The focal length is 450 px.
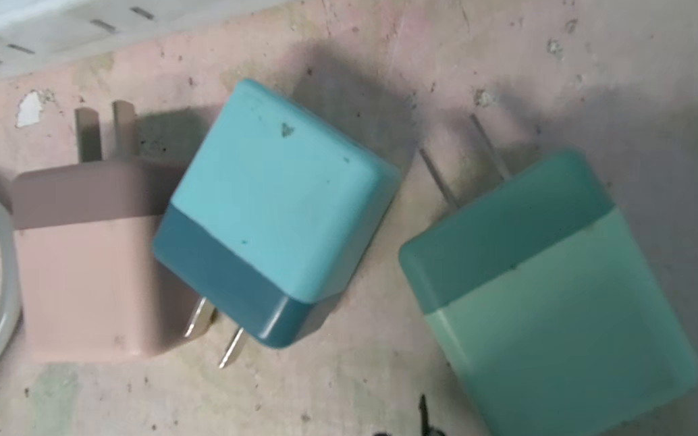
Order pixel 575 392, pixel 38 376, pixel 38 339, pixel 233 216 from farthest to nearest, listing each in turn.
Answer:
1. pixel 38 376
2. pixel 38 339
3. pixel 233 216
4. pixel 575 392

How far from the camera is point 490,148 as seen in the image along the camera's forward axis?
108mm

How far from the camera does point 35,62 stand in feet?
0.483

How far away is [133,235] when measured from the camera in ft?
0.379

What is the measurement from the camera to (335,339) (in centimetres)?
12.5

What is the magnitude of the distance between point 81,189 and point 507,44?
10.9 cm

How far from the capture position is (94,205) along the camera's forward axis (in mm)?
118

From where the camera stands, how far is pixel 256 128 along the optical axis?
0.102 meters

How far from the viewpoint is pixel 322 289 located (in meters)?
0.102

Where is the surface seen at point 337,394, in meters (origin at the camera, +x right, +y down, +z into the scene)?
(-0.002, 0.044, 0.125)

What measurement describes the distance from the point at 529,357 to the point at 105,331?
9.9 cm

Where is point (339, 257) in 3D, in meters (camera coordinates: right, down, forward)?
(-0.001, 0.008, 0.102)

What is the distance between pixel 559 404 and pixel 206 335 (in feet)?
0.321

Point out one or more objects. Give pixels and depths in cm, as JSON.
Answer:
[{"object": "teal-green plug", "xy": [549, 306], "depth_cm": 8.3}]

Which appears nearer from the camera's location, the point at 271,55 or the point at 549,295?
the point at 549,295

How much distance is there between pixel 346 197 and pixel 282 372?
5.8 cm

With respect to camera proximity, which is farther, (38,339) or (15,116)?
(15,116)

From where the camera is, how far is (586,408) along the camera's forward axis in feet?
0.267
